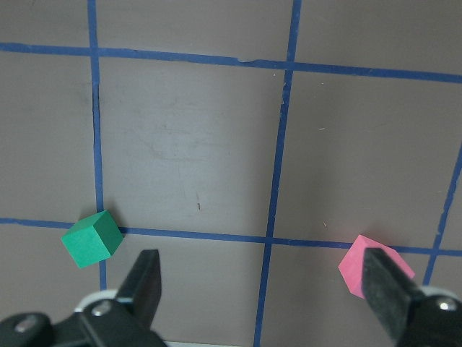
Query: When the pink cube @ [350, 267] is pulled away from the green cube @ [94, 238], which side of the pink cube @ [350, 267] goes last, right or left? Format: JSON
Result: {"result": "left"}
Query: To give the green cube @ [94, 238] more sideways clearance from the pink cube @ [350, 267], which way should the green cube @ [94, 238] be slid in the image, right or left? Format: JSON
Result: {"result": "left"}
